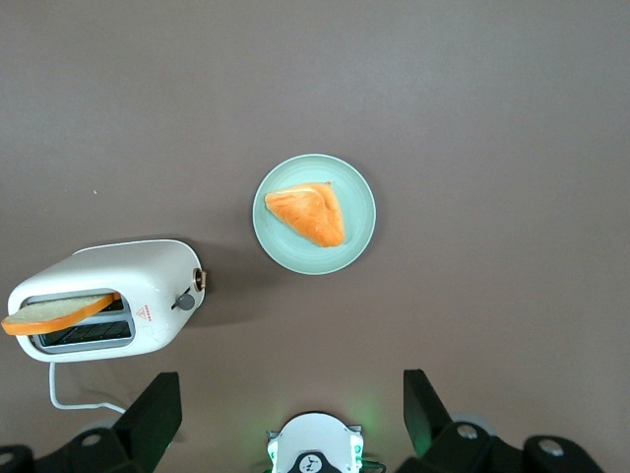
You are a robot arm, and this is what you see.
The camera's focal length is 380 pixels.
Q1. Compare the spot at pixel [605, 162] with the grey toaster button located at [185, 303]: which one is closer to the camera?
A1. the grey toaster button located at [185, 303]

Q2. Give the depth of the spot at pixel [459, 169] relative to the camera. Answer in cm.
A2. 62.2 cm

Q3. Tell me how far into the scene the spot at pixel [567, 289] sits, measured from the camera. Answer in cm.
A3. 67.6 cm

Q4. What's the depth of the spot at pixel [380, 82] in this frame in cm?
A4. 58.7 cm

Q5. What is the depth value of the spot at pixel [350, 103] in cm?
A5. 59.5 cm

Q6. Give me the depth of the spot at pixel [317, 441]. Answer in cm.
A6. 68.0 cm

